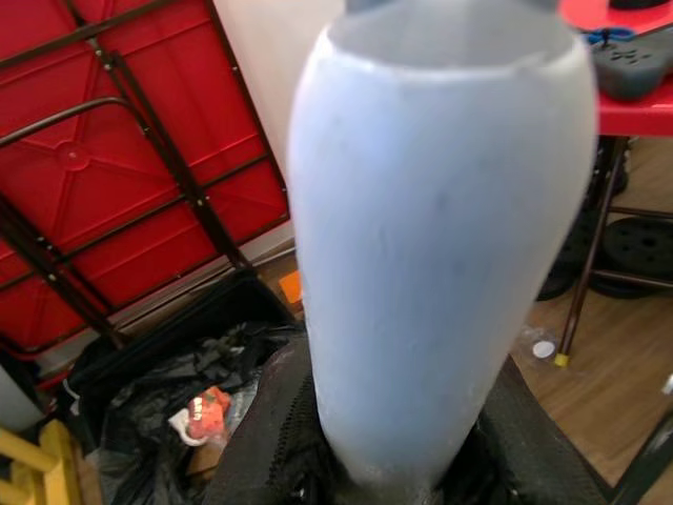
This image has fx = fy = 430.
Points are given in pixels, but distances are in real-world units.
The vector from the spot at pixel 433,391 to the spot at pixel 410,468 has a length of 13 mm.
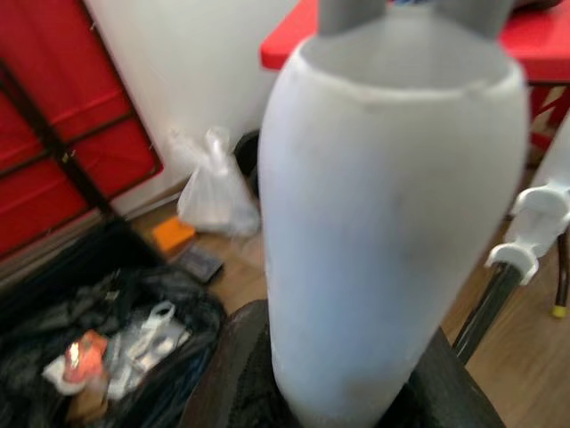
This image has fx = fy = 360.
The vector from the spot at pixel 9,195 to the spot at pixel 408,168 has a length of 1127 mm.
